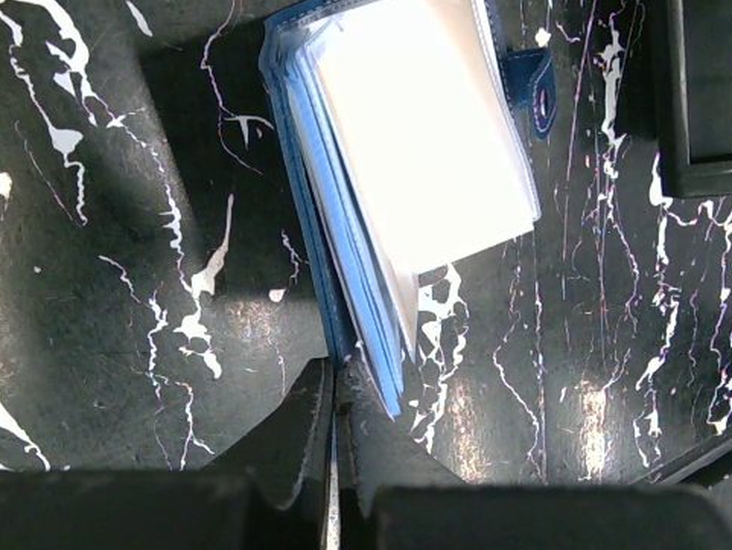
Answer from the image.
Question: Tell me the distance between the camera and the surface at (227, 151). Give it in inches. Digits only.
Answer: 7.3

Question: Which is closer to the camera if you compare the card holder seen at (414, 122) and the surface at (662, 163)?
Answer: card holder seen at (414, 122)

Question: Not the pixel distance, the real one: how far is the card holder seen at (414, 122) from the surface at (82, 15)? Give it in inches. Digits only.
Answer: 3.8

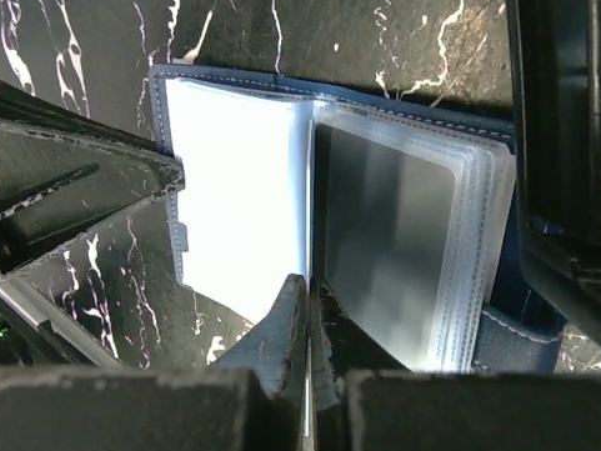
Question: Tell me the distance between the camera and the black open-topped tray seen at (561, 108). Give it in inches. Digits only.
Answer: 3.3

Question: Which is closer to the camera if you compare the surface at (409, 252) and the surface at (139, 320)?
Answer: surface at (409, 252)

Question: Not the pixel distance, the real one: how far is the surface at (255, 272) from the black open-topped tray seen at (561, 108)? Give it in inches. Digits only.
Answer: 5.2

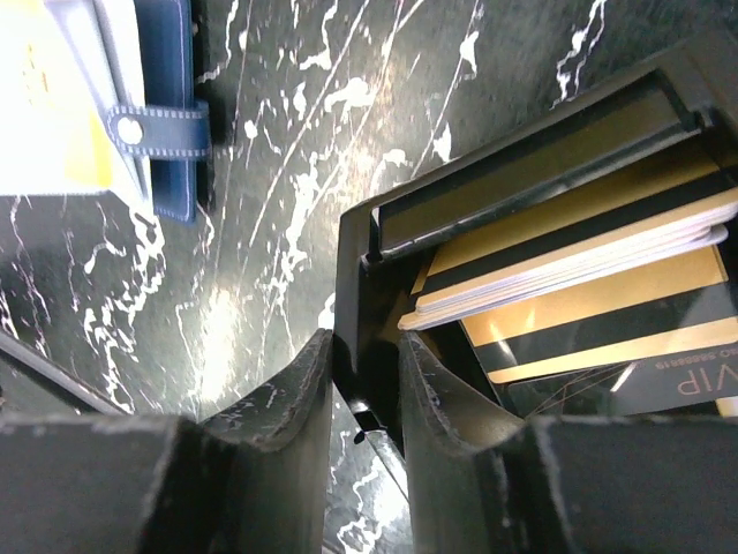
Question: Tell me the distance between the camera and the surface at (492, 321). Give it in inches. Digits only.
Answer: 6.5

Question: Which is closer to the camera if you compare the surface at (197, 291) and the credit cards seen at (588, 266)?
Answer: credit cards seen at (588, 266)

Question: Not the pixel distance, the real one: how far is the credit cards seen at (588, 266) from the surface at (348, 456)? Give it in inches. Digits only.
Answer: 8.0

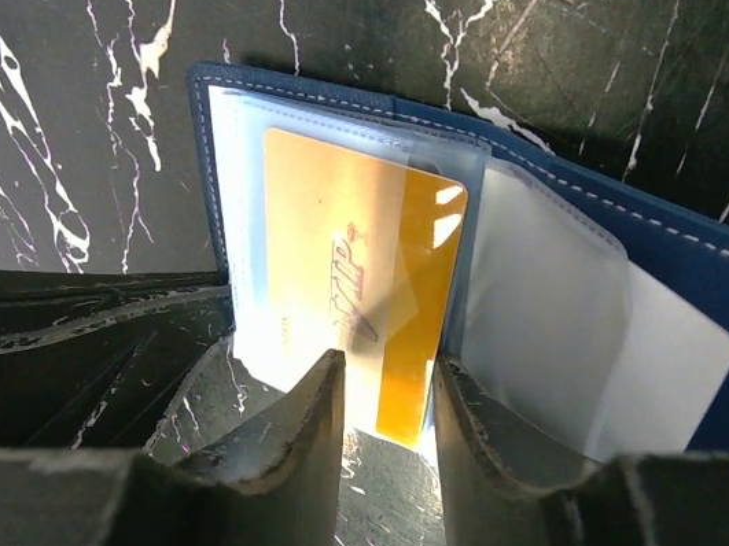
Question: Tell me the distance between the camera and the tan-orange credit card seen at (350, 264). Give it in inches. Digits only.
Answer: 5.4

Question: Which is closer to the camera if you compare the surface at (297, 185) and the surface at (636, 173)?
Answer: surface at (636, 173)

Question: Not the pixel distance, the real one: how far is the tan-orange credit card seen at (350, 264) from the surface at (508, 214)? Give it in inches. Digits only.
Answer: 1.7

